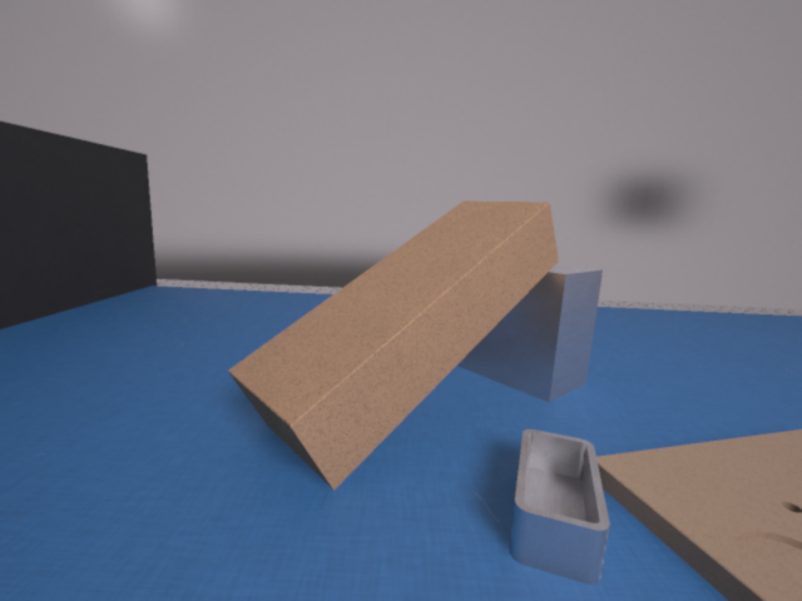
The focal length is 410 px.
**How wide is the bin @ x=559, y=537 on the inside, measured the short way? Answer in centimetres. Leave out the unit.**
2.8

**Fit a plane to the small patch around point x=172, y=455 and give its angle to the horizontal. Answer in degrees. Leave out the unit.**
0

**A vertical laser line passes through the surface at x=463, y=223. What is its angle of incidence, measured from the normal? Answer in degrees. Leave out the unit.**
28

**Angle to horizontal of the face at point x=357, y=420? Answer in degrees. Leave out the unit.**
90

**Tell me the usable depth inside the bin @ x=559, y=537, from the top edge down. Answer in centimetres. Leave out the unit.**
2.0

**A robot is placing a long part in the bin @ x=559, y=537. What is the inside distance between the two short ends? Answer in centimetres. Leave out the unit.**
6.1

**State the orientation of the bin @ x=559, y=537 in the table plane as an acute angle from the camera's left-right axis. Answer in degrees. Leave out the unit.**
71

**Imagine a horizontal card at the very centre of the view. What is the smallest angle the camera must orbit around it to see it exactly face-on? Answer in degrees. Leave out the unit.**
78

